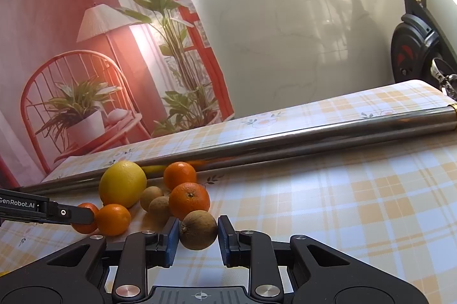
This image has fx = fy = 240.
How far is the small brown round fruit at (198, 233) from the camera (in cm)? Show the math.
Real span ≈ 2.3 cm
Endpoints: (198, 210), (198, 250)
Span in the image = 250 - 210 = 40 px
Depth = focal length × real span / span in the image = 240 × 2.3 / 40 = 13.8 cm
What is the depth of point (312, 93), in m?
1.19
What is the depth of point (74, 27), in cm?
64.9
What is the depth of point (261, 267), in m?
0.07
